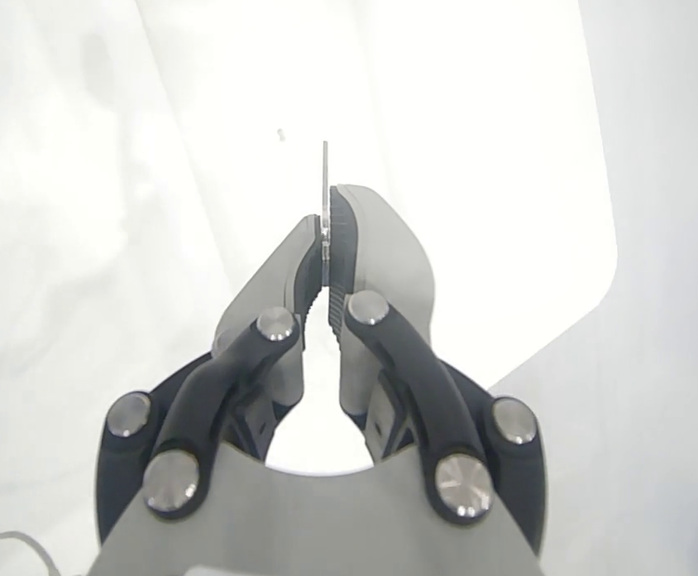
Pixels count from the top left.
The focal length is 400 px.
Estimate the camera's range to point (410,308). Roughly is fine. 0.10 m from the camera.
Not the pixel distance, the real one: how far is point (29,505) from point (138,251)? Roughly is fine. Somewhere around 0.18 m.
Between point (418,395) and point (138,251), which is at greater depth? Point (138,251).
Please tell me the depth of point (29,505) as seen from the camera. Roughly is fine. I'd estimate 0.24 m.
